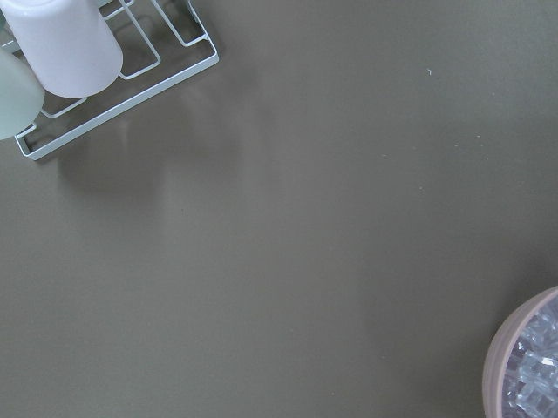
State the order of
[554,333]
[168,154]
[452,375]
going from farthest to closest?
[168,154] > [452,375] > [554,333]

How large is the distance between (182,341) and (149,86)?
0.871 ft

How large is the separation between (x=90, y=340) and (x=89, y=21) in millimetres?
287

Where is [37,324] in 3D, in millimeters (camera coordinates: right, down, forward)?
(-239, 112, 398)

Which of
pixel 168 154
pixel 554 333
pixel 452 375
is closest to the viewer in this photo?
pixel 554 333

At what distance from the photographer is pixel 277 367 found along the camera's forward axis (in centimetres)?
38.3

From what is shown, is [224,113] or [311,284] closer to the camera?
[311,284]

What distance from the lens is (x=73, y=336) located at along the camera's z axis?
39.5cm

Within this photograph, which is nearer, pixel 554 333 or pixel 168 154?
pixel 554 333

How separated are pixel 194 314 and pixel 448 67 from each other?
1.195ft

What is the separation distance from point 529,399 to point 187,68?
43.8 cm

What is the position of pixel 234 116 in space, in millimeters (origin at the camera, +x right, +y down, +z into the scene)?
(-48, -100, 426)

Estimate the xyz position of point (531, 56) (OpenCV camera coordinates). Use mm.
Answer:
(266, -164, 426)

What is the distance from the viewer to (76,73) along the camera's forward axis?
12.79 inches

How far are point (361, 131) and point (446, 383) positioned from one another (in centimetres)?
25.6

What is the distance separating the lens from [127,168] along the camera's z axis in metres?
0.421

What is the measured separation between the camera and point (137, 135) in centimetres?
42.7

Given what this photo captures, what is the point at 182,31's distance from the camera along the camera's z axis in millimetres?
442

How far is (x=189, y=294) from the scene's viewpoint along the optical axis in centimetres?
39.8

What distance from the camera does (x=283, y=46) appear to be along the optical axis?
1.435ft

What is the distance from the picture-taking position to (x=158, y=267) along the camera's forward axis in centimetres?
40.3

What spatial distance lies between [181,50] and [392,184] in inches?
10.43
